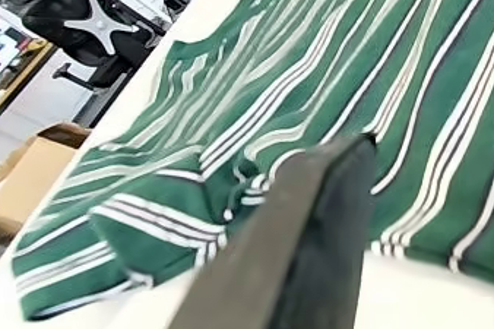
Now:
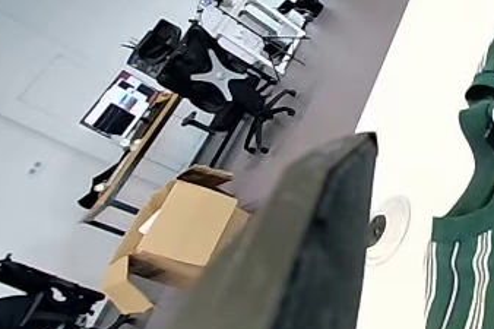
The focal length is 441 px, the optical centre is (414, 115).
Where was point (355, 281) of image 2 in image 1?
on the gripper
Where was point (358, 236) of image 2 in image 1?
on the gripper
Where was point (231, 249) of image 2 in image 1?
on the gripper
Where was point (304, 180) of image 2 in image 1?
on the gripper
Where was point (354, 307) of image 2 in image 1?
on the gripper
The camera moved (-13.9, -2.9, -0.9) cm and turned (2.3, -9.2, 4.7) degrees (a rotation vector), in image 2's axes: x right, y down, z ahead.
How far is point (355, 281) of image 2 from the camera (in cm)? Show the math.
In image 1: it moves with the camera, so can't triangulate
Depth ≈ 7.8 cm
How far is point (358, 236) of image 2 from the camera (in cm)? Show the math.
In image 1: it moves with the camera, so can't triangulate
Depth ≈ 8.0 cm
